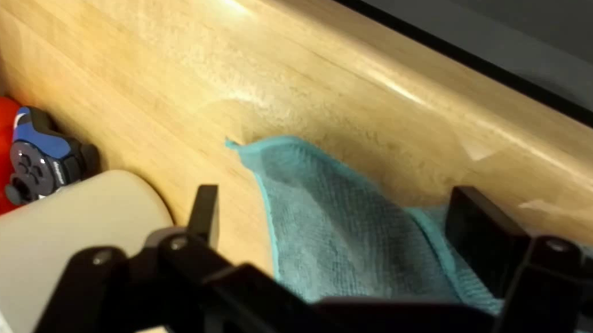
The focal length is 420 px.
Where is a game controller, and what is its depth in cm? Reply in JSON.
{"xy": [52, 160], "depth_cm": 29.9}
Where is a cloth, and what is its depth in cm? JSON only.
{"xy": [357, 246], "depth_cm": 17.0}
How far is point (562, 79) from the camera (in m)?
1.006
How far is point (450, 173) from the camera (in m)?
0.158
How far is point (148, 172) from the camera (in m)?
0.294
